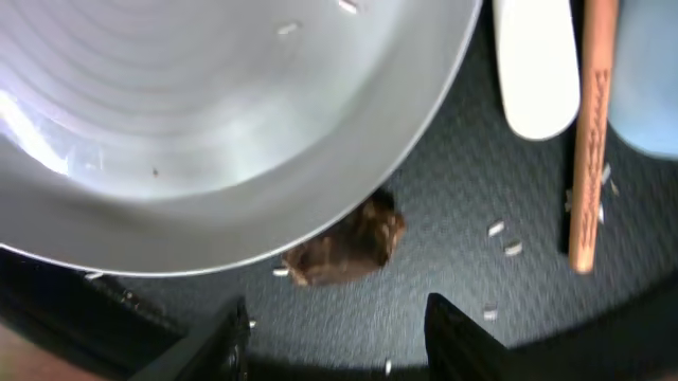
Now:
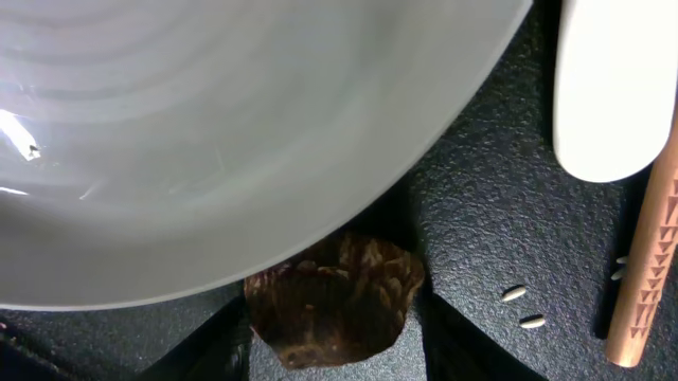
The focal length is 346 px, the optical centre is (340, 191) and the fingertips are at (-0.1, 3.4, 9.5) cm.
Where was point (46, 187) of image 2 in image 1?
[165, 198]
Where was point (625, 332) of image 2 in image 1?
[578, 243]
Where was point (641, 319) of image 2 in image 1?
[586, 231]
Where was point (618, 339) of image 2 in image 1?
[574, 252]
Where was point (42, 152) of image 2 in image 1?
[161, 175]
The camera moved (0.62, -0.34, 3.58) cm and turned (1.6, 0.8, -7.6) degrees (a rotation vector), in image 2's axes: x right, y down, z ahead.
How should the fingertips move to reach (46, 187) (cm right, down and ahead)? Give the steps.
Same point in image 1: (165, 198)
Lens distortion: small
Corrected for the turn = (165, 198) rotated by (-1.6, -0.8, 7.6) degrees = (159, 184)
Disparity in x = 159 - 46 = 113 px
Pixels from centre = 159 - 340 = -181 px
Depth = (focal length · move right - pixels from centre · move ahead) / disparity = (346 · 0.62 - (-181) · 3.58) / 113 = (214.52 - (-647.98)) / 113 = 862.5 / 113 = 7.6 cm
Right of the camera = (x - centre x) · depth / focal length = (46 - 340) · 7.6 / 346 = -6.5 cm
Down from the camera = (y - centre y) · depth / focal length = (187 - 191) · 7.6 / 346 = -0.1 cm
Offset = (right, down, depth) - fingertips = (-6.5, -0.1, 7.6) - (-0.1, 3.4, 9.5) = (-6.4, -3.5, -1.9) cm
Between the fingers? no
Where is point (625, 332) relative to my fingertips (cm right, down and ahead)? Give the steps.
Same point in image 1: (578, 243)
Lens distortion: small
Corrected for the turn = (578, 243) rotated by (-1.6, -0.8, 7.6) degrees = (563, 283)
Disparity in x = 563 - 625 = -62 px
Pixels from centre = 563 - 340 = 223 px
Depth = (focal length · move right - pixels from centre · move ahead) / disparity = (346 · 0.62 - 223 · 3.58) / (-62) = (214.52 - 798.34) / (-62) = -583.82 / (-62) = 9.4 cm
Right of the camera ≈ 7.9 cm
Down from the camera ≈ 3.9 cm
Offset = (right, down, depth) - fingertips = (7.9, 3.9, 9.4) - (-0.1, 3.4, 9.5) = (8.0, 0.5, -0.1) cm
Between the fingers? no
